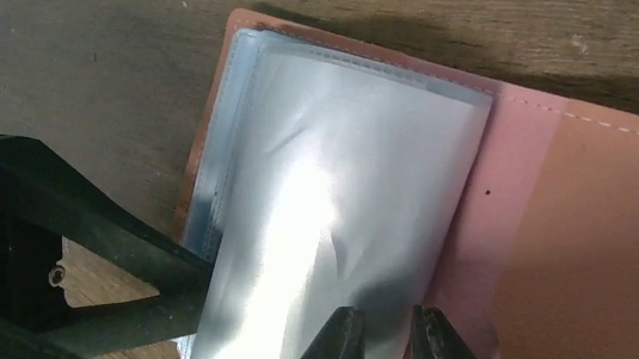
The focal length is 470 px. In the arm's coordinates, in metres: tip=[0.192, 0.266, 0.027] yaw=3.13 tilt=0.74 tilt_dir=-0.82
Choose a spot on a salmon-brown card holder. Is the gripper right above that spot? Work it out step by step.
Salmon-brown card holder: pixel (620, 276)
Where the gripper would land: (391, 334)
Gap right in the picture ≈ 0.041 m
Gap up in the picture ≈ 0.013 m
Picture right, in the arm's axes = (cos(yaw), sin(yaw)) = (cos(3.13), sin(3.13)) = (-1.000, 0.012)
Picture up, in the arm's axes = (-sin(yaw), cos(yaw)) = (-0.012, -1.000)
Move = gap right × picture right + gap up × picture up = 0.041 × (-1.000, 0.012) + 0.013 × (-0.012, -1.000) = (-0.041, -0.013) m
Target = tip + move = (0.192, 0.266) + (-0.041, -0.013) = (0.151, 0.253) m
Distance to move = √((-0.041)² + (-0.013)²) = 0.043 m
Lined up (within 0.02 m)? 0.043 ≥ 0.02, so no
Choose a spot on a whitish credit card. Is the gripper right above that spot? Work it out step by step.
Whitish credit card: pixel (346, 193)
Where the gripper would land: (391, 334)
Gap right in the picture ≈ -0.006 m
Gap up in the picture ≈ 0.029 m
Picture right, in the arm's axes = (cos(yaw), sin(yaw)) = (cos(3.13), sin(3.13)) = (-1.000, 0.012)
Picture up, in the arm's axes = (-sin(yaw), cos(yaw)) = (-0.012, -1.000)
Move = gap right × picture right + gap up × picture up = -0.006 × (-1.000, 0.012) + 0.029 × (-0.012, -1.000) = (0.006, -0.029) m
Target = tip + move = (0.192, 0.266) + (0.006, -0.029) = (0.198, 0.237) m
Distance to move = √(0.006² + (-0.029)²) = 0.030 m
Lined up (within 0.02 m)? 0.030 ≥ 0.02, so no
